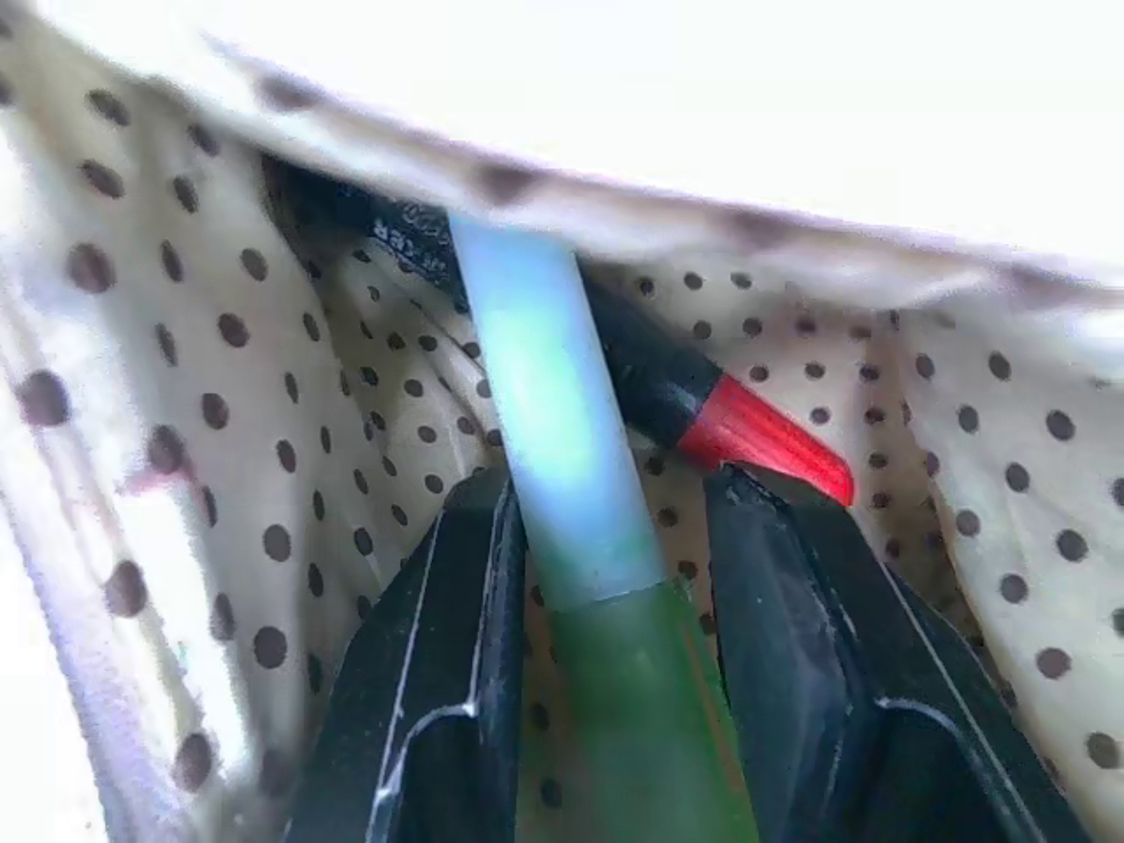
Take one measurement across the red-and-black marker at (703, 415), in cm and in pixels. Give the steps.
Real size ≈ 1.4 cm
Edge pixels: (680, 449), (729, 378)
Size in pixels = √((729 − 680)² + (449 − 378)²) = 86 px
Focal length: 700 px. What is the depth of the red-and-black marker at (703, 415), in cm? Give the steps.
Distance = focal length × real size / size in pixels = 700 × 1.4 / 86 = 11.4 cm
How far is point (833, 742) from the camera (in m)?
0.060
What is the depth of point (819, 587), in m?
0.067
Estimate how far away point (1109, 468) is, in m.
0.079
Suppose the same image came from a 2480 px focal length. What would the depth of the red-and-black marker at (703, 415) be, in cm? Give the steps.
Distance = focal length × real size / size in pixels = 2480 × 1.4 / 86 = 40.4 cm
